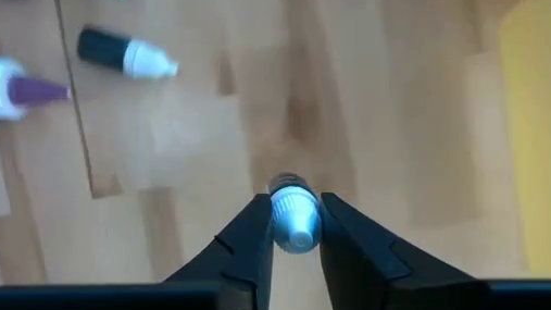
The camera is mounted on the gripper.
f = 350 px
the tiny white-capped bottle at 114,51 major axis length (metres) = 0.049
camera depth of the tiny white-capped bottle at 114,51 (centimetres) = 17.2
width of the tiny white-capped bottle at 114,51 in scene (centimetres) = 1.8
